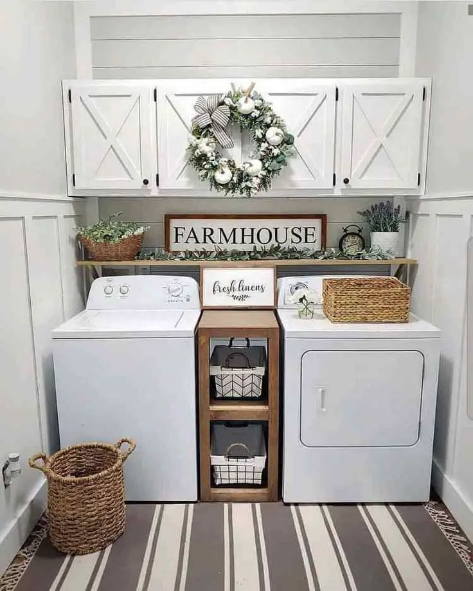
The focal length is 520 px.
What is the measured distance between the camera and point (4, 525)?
2016 mm

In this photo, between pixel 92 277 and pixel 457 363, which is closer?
pixel 457 363

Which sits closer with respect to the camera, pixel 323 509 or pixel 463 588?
pixel 463 588

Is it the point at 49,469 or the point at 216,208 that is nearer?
the point at 49,469

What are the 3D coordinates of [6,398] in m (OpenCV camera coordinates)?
(-0.90, 0.40, 2.04)

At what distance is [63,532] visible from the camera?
81.7 inches

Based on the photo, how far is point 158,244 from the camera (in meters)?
3.11

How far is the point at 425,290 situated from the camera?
2.75 metres

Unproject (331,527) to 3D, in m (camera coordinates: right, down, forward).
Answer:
(0.41, 1.00, 2.26)

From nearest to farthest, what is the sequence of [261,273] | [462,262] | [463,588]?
[463,588] < [462,262] < [261,273]

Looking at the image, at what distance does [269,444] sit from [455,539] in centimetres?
87

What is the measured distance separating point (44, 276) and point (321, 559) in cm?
170

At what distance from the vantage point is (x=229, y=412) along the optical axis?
243 centimetres

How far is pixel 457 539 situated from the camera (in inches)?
85.4

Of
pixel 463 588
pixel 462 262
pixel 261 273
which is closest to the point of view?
pixel 463 588

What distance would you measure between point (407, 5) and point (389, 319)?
172cm

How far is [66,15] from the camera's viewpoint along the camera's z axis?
2730 mm

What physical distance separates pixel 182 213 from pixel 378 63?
1372 mm

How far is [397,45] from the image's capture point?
2.86 metres

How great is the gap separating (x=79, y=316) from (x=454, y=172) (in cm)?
193

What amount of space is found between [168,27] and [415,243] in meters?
1.81

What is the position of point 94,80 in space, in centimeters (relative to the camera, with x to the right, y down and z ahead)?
(-76, -115, 278)

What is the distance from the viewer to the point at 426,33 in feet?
8.80
